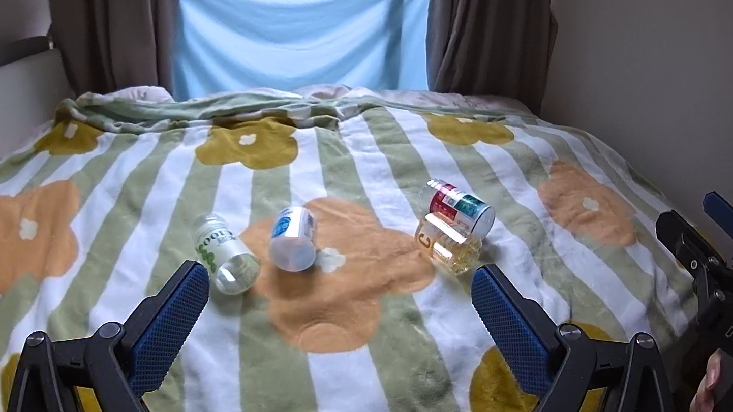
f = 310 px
Query: Which arrow key, right or left, moves a cursor on this image from the orange-print cup @ x=449, y=247 toward the green-print cup @ x=226, y=258? Format: JSON
Result: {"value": "left"}
Query: With x set to the red-and-green cup @ x=459, y=208's center column, would img[:, :x] contain the blue-print cup @ x=292, y=238's center? Format: JSON
Result: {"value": "yes"}
Query: If a sideways scanning beam hits the red-and-green cup @ x=459, y=208 after the green-print cup @ x=226, y=258, is it travelling toward the left or right? Format: JSON
Result: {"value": "right"}
Query: Which of the orange-print cup @ x=449, y=247 or the blue-print cup @ x=292, y=238 would come nearer the other if slid rightward in the camera's view? Format: JSON
Result: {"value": "the blue-print cup"}
